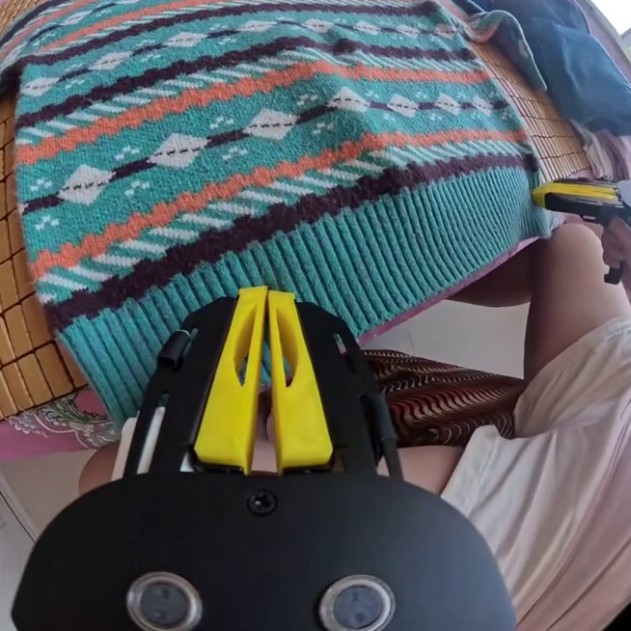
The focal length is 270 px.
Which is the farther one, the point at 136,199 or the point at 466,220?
the point at 466,220

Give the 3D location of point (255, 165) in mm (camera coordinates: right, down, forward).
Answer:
(-37, -98, 157)

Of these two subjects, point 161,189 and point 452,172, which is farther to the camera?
point 452,172

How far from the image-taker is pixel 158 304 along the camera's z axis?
140mm

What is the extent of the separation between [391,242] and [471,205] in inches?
4.13

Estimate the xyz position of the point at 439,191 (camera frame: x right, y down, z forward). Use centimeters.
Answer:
(10.5, -9.8, 19.8)

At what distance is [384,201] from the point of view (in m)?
0.18

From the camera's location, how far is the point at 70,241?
116mm

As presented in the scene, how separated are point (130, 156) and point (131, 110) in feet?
0.14

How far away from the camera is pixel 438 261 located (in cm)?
20.1

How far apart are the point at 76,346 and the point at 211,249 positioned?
0.10 metres

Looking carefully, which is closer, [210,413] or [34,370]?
[210,413]

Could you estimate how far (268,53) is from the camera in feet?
0.51

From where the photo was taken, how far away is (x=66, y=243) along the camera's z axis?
11.4 cm

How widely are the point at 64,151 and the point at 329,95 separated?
0.20 meters

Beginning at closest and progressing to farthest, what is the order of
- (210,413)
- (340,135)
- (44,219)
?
(210,413) < (44,219) < (340,135)

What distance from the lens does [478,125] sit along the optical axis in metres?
0.23

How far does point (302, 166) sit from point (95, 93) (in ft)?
0.58

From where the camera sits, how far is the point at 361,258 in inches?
7.11

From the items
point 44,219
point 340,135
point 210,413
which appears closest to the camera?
point 210,413

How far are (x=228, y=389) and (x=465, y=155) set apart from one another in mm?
282

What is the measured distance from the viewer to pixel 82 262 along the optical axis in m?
0.12

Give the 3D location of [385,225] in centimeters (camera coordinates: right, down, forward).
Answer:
(5.1, -6.2, 18.4)
